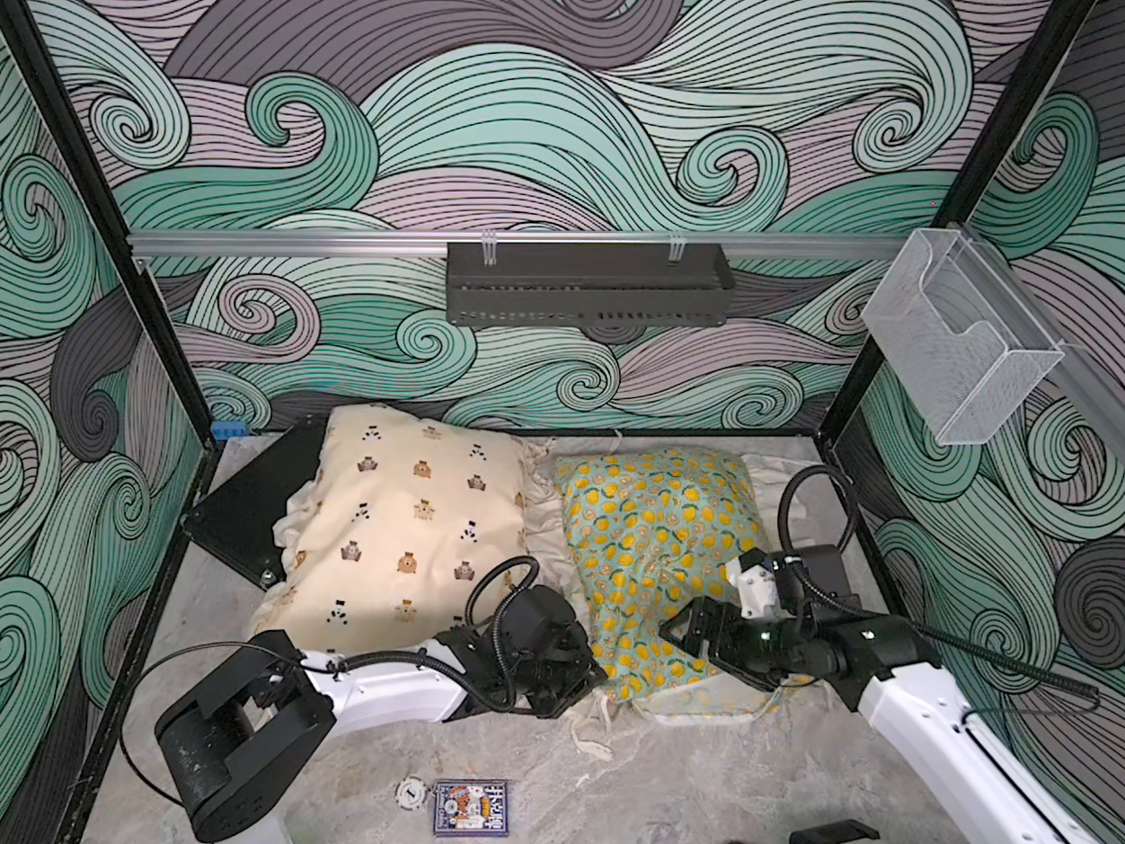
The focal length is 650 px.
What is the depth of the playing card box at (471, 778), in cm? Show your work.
Actual span ≈ 9.2 cm
Opposite edges: (434, 779), (508, 778)
Span in the image = √((508 - 434)² + (779 - 778)²) = 74 px
Depth = focal length × actual span / span in the image = 650 × 9.2 / 74 = 80.8 cm
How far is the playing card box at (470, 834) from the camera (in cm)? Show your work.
Actual span ≈ 9.2 cm
Opposite edges: (432, 833), (509, 835)
Span in the image = √((509 - 432)² + (835 - 833)²) = 77 px
Depth = focal length × actual span / span in the image = 650 × 9.2 / 77 = 77.7 cm
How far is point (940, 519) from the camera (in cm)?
98.9
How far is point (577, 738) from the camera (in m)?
0.868
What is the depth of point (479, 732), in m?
0.878
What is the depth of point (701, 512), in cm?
98.6
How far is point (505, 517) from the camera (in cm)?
100.1
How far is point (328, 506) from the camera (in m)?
0.941
